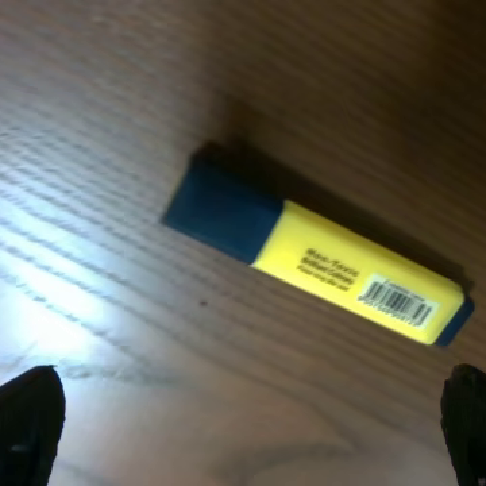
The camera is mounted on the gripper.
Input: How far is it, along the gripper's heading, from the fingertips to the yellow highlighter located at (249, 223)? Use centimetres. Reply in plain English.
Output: Projected onto the approach axis, the distance from the fingertips to the yellow highlighter located at (249, 223) comes to 5.7 centimetres.
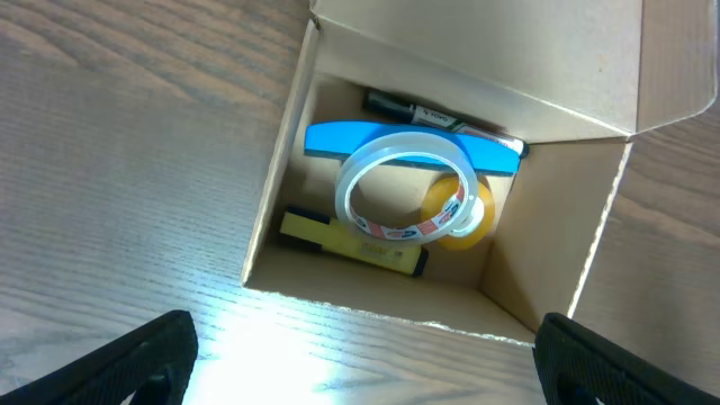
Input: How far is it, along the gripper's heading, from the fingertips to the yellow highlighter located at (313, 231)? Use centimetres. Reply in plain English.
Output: Projected onto the approach axis, the distance from the fingertips to the yellow highlighter located at (313, 231) comes to 15.6 centimetres.
